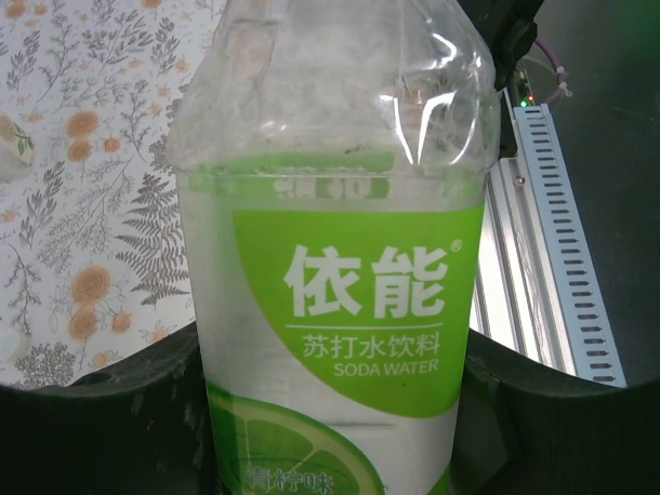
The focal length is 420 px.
depth of the held bottle at (332, 300) = 6.6 cm
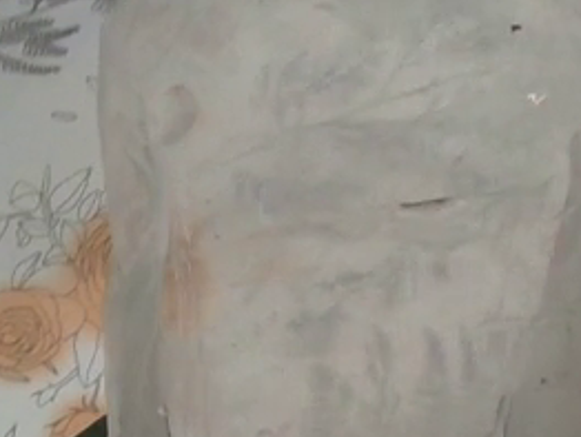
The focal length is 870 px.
depth of the point at (493, 347) = 7.2 cm
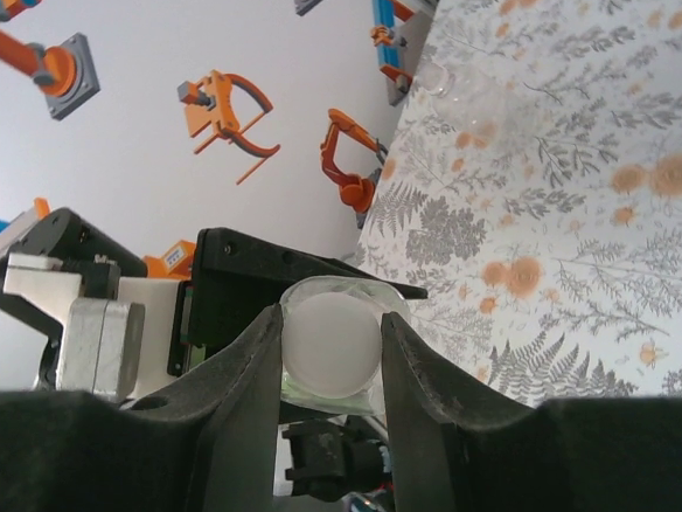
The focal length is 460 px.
depth of the small round whitish cap at (328, 333) = 14.2 cm
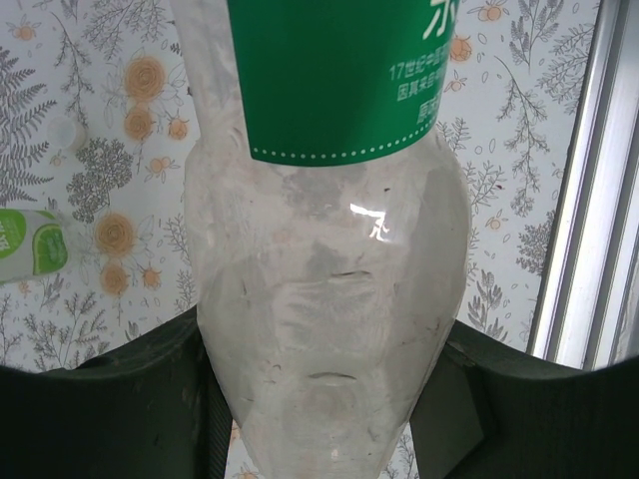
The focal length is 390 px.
depth of the aluminium rail at (584, 180) = 31.1 cm
